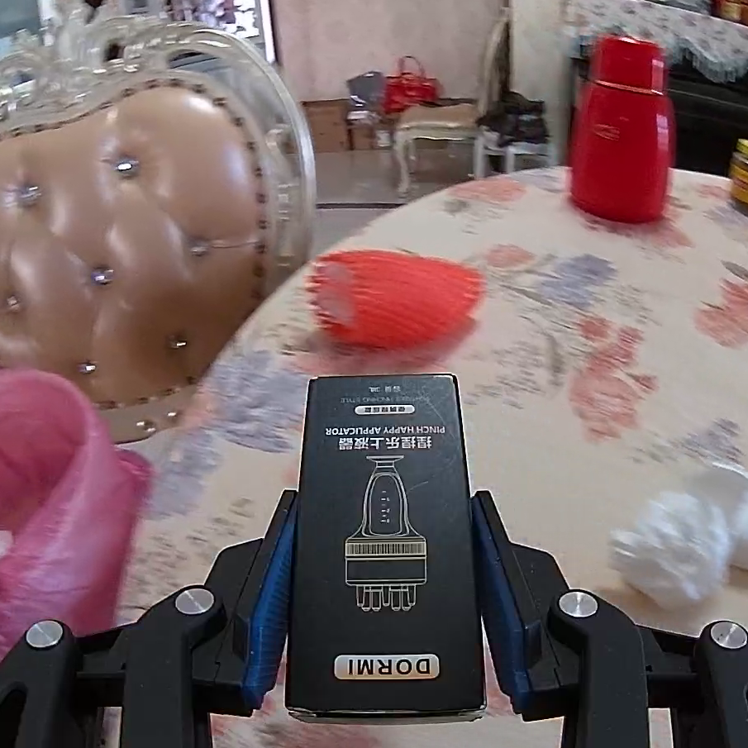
For a two-finger grasp, how wide is the black box (inches)?

1.5 in

